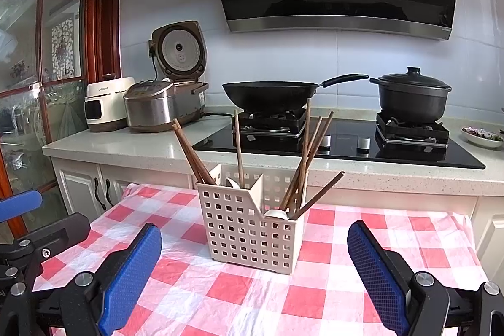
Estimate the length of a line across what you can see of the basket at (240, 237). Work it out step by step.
True size ≈ 16.0 cm
Opposite edges: (245, 265), (253, 168)
Size in the image = sqrt((253 - 245)^2 + (265 - 168)^2) = 97 px
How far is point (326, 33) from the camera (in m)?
0.960
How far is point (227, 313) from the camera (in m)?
0.311
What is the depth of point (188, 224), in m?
0.525
